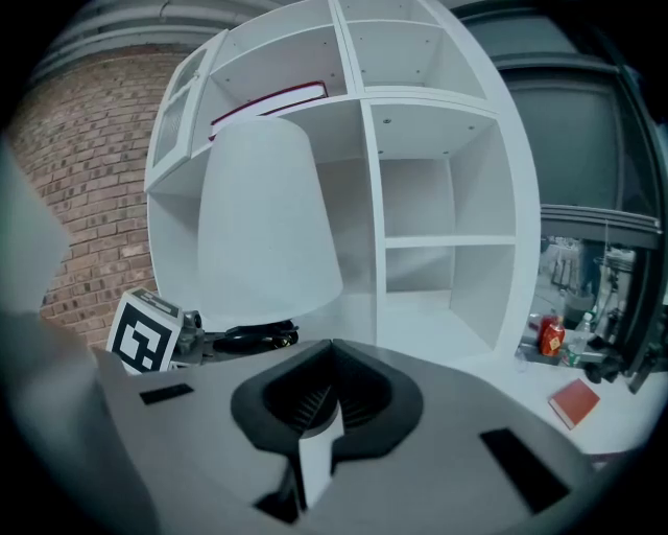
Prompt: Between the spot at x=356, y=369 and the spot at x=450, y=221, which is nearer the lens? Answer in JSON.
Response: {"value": "spot at x=356, y=369"}

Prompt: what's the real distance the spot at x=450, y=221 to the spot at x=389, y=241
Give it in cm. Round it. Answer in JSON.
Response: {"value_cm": 34}

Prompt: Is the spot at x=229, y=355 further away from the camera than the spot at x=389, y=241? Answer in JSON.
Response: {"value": false}

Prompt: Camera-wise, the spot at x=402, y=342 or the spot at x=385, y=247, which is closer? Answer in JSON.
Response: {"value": "spot at x=385, y=247"}

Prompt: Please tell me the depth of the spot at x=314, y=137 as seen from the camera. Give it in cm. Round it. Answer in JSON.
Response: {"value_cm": 30}

